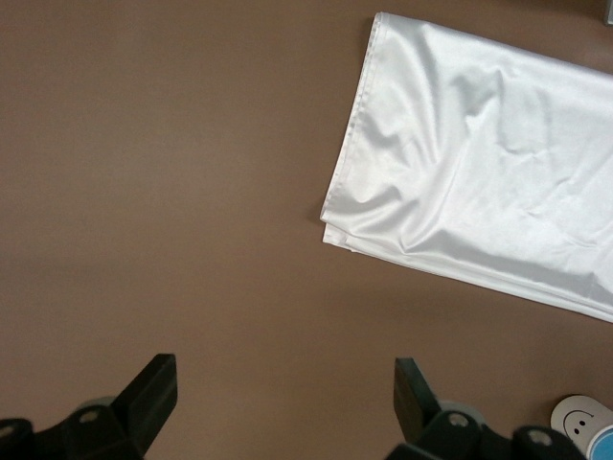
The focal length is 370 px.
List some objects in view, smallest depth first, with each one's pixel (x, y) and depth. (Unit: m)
1. white smiley cup: [584, 420], 0.541 m
2. white satin cloth: [464, 156], 0.555 m

